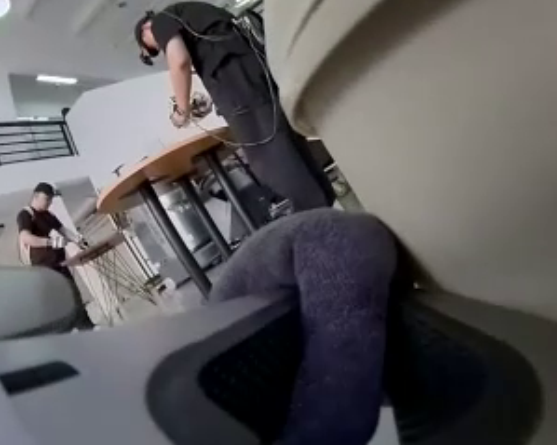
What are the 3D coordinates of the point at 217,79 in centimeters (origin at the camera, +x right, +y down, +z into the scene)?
(-30.3, -63.2, 117.1)

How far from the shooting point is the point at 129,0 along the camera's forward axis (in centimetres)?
479.7

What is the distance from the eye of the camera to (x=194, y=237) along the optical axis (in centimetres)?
254.9

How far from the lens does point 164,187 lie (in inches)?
71.54

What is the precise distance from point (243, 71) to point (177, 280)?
6.765 ft

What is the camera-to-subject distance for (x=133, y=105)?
409.5cm

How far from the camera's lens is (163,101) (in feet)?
12.87

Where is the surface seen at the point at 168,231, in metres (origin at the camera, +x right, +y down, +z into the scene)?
(-0.586, 0.063, 1.529)

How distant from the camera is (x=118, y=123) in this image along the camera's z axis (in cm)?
425.5

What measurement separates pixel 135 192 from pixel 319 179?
39.46 inches

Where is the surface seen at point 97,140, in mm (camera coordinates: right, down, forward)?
(-3188, -1239, 4493)

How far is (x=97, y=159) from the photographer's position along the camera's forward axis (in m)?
4.59

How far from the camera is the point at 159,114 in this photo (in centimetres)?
398.3

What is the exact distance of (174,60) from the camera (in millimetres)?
1148
